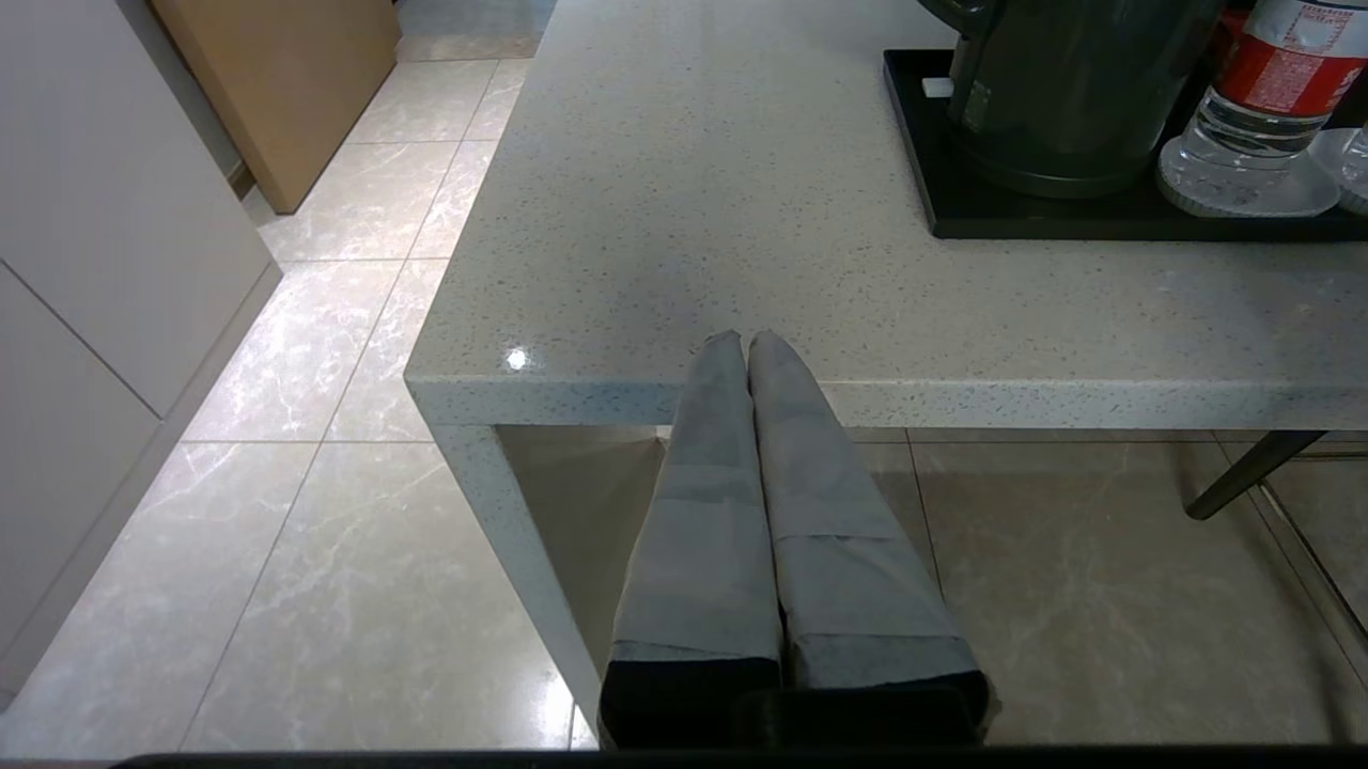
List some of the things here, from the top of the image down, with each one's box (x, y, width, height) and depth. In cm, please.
brown wooden door: [153, 0, 247, 214]; 190.3 cm
clear plastic water bottle: [1159, 0, 209, 217]; 41.6 cm
dark green kettle: [920, 0, 304, 199]; 41.2 cm
white cabinet: [0, 0, 270, 418]; 128.0 cm
black tray: [884, 50, 484, 192]; 44.5 cm
clear plastic water bottle: [1309, 128, 59, 89]; 47.0 cm
white cabinet: [0, 264, 158, 389]; 119.7 cm

